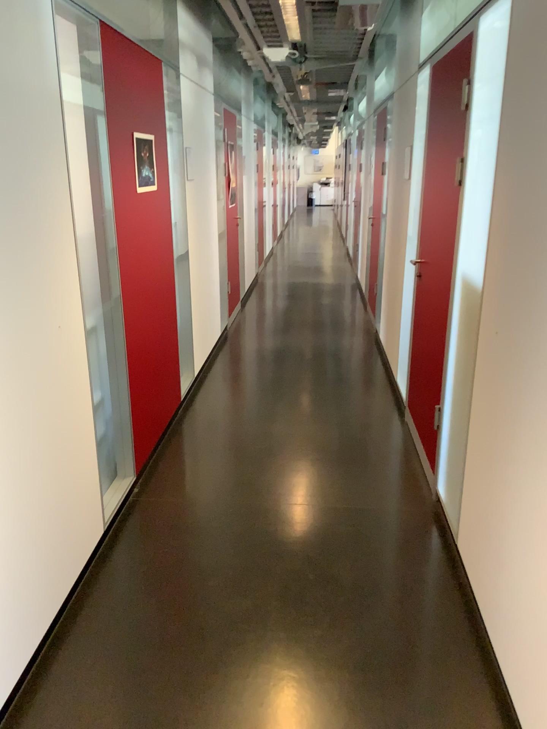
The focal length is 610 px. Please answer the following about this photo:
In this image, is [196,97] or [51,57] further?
[196,97]

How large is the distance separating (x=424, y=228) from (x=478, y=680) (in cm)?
239

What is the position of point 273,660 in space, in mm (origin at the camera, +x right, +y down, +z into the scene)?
(4, 1010, 2008)

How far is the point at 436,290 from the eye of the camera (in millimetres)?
3277

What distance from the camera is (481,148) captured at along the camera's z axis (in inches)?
90.6

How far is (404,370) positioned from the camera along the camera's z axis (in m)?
4.04

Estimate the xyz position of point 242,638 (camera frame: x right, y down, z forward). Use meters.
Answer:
(-0.10, 0.98, 2.10)

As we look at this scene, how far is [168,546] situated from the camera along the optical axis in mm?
2613

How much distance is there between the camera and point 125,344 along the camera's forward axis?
2979mm

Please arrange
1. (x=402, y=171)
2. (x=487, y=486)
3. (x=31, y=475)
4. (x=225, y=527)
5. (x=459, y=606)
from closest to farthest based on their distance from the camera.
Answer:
1. (x=31, y=475)
2. (x=487, y=486)
3. (x=459, y=606)
4. (x=225, y=527)
5. (x=402, y=171)

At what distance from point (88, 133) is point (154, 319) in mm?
1185

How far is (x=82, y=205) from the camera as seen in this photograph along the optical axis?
7.74ft

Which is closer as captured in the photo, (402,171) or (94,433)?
(94,433)

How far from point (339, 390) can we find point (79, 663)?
2.77 metres

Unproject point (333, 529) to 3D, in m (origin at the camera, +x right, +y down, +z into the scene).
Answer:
(0.28, 0.78, 2.74)

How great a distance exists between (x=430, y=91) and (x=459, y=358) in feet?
5.67

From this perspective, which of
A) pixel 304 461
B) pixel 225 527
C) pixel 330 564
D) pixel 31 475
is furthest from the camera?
pixel 304 461

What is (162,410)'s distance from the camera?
362 cm

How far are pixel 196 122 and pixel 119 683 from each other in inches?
146

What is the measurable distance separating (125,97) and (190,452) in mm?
1888

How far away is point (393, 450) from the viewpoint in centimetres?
350

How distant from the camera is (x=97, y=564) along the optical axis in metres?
2.48

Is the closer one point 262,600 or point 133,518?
point 262,600
